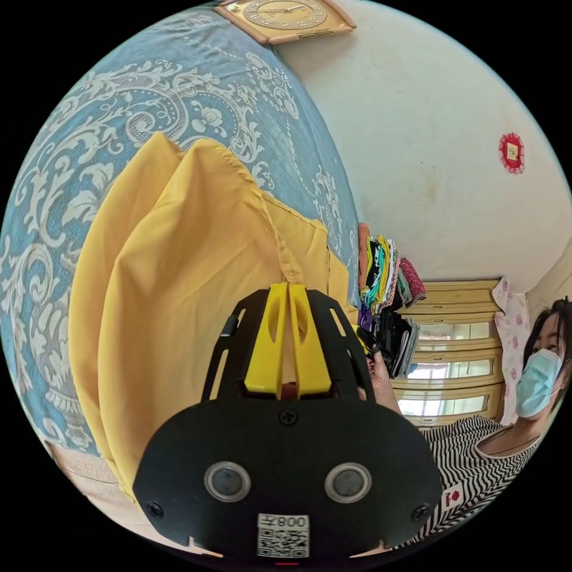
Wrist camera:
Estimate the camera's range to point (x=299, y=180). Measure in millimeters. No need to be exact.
293
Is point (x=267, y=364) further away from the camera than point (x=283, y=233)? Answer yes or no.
No
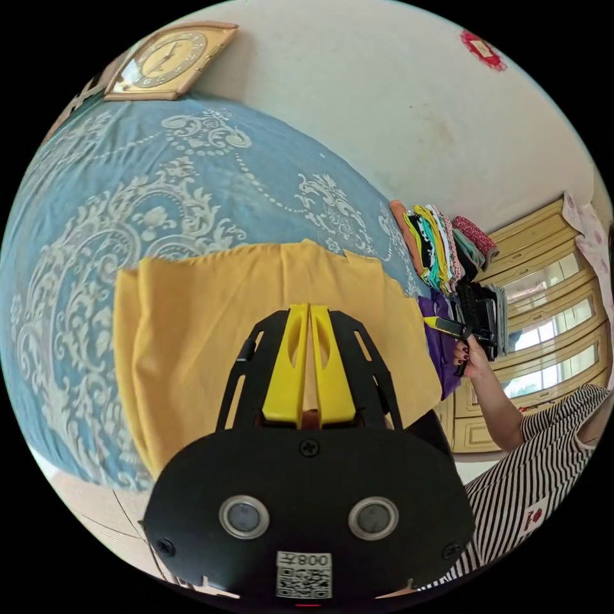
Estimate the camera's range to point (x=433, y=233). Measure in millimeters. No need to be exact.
646
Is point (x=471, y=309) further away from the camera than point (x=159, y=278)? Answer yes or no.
Yes
